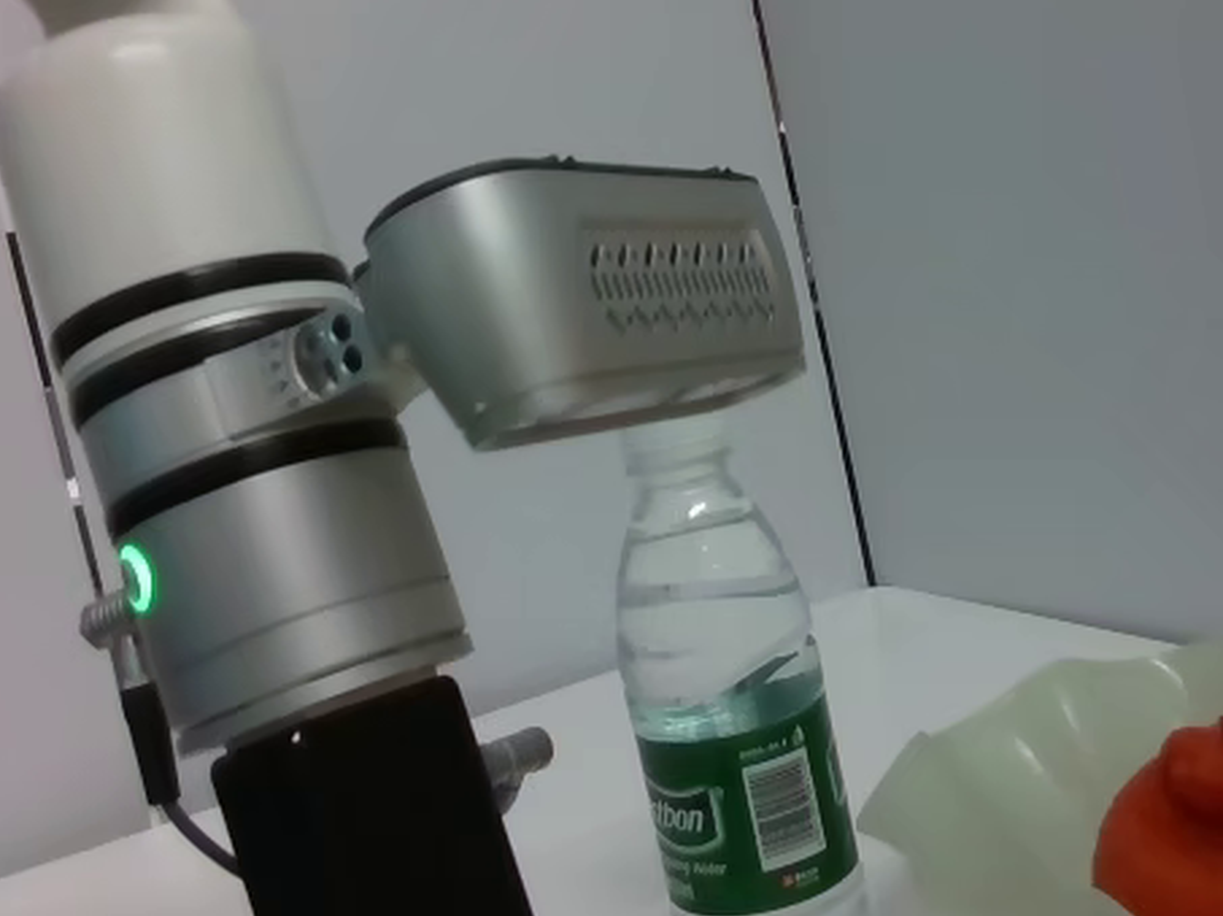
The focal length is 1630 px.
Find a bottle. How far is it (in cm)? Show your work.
Location: (716, 649)
Edges: (636, 729), (824, 691)
Span in the image = √((824 − 636)² + (729 − 691)²) = 192 px
Physical span ≈ 5.7 cm
Depth = focal length × physical span / span in the image = 1630 × 5.7 / 192 = 48.4 cm
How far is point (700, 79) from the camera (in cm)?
92.8
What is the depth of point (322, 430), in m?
0.30
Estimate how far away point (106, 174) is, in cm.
29.8
